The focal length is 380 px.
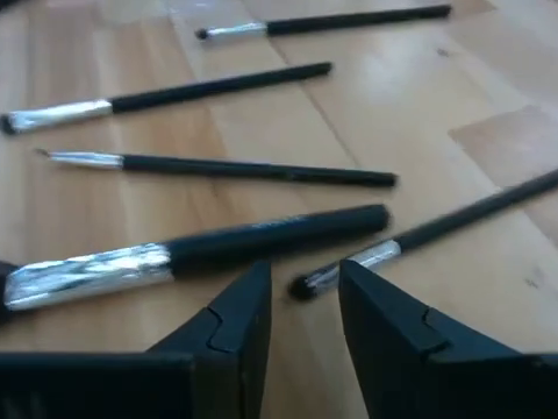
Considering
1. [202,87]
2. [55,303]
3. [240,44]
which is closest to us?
[55,303]

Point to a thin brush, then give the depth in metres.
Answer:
(457,215), 0.132 metres

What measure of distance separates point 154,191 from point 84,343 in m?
0.058

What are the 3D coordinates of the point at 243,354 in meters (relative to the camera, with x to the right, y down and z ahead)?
(-0.006, 0.023, 0.060)

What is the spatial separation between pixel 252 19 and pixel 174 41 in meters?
0.047

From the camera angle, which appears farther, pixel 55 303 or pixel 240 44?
pixel 240 44

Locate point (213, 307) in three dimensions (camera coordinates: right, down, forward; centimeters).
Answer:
(-1.3, 2.0, 7.4)

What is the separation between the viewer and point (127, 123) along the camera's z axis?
0.166 m

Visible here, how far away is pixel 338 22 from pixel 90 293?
0.186m

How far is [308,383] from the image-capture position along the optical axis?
10.2cm

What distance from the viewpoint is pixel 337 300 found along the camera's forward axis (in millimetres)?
116

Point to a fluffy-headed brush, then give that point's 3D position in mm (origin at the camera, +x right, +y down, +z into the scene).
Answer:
(131, 268), at (-45, 18, 113)

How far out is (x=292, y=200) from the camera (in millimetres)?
139

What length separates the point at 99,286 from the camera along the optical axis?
11.2cm

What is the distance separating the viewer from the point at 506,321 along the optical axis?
0.364 ft

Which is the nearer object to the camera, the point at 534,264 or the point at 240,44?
the point at 534,264

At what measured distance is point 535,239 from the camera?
12.7 centimetres

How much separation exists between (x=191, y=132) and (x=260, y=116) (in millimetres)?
31

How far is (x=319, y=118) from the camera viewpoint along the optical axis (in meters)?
0.165
